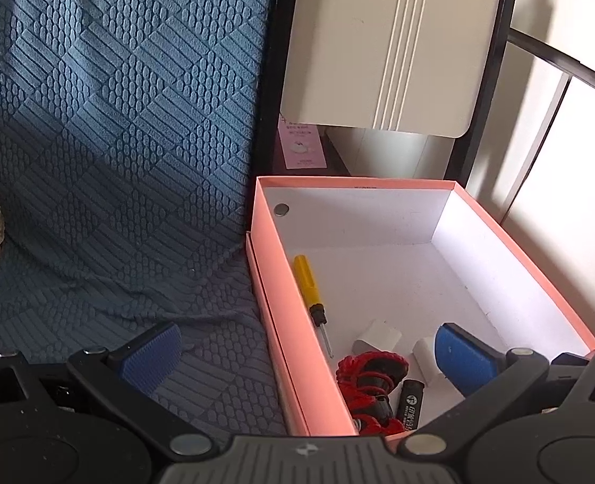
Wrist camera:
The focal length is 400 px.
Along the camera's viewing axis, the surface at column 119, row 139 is 0.439 m out.
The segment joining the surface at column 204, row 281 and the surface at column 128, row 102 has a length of 0.234 m.
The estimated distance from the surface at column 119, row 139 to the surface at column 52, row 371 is 0.418 m.
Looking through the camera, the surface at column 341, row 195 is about 0.529 m away.
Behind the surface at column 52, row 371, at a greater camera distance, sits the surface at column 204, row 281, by 0.404 m.
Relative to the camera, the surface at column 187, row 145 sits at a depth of 0.468 m.
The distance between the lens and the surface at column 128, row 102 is 0.420 m.
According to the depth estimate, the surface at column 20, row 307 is 0.391 m from the camera.
